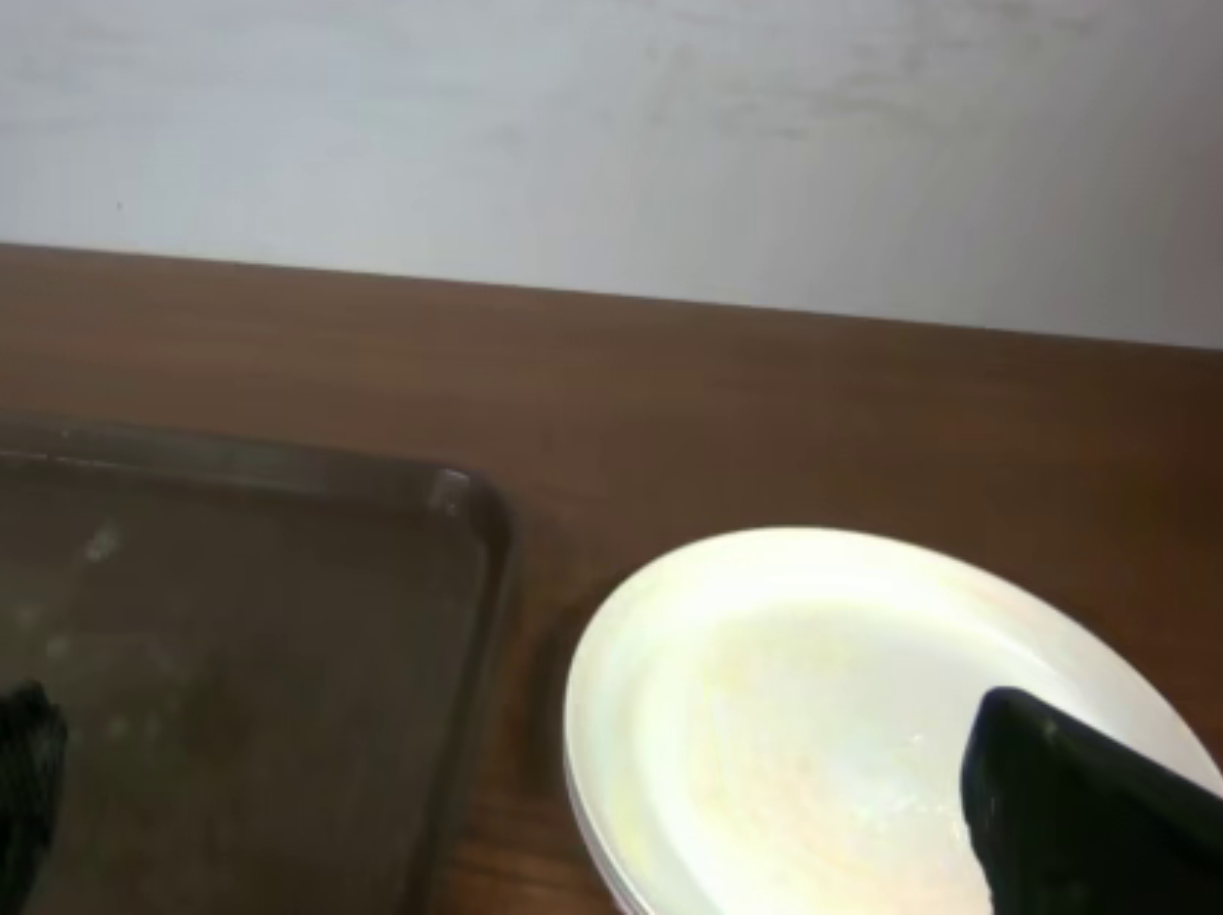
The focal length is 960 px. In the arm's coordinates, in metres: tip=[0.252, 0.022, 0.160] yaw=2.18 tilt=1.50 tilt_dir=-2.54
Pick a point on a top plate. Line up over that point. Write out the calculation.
Top plate: pixel (866, 722)
Where the gripper would land: below the image
Gap right in the image ~ 0.122 m
Gap up in the image ~ 0.152 m
Image right, in the arm's axes = (cos(yaw), sin(yaw)) = (cos(2.18), sin(2.18)) = (-0.572, 0.820)
Image up, in the arm's axes = (-sin(yaw), cos(yaw)) = (-0.820, -0.572)
Move = gap right * image right + gap up * image up = 0.122 * (-0.572, 0.820) + 0.152 * (-0.820, -0.572) = (-0.194, 0.013) m
Target = tip + move = (0.252, 0.022) + (-0.194, 0.013) = (0.058, 0.035) m
Length of the move = sqrt((-0.194)**2 + 0.013**2) = 0.194 m
Lined up to begin with (within 0.02 m)? 0.194 >= 0.02, so no
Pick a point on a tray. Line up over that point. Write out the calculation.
Tray: pixel (19, 590)
Where the gripper would land: below the image
Gap right in the image ~ -0.178 m
Gap up in the image ~ 0.206 m
Image right, in the arm's axes = (cos(yaw), sin(yaw)) = (cos(2.18), sin(2.18)) = (-0.572, 0.820)
Image up, in the arm's axes = (-sin(yaw), cos(yaw)) = (-0.820, -0.572)
Move = gap right * image right + gap up * image up = -0.178 * (-0.572, 0.820) + 0.206 * (-0.820, -0.572) = (-0.067, -0.264) m
Target = tip + move = (0.252, 0.022) + (-0.067, -0.264) = (0.185, -0.242) m
Length of the move = sqrt((-0.067)**2 + (-0.264)**2) = 0.272 m
Lined up to begin with (within 0.02 m)? 0.272 >= 0.02, so no
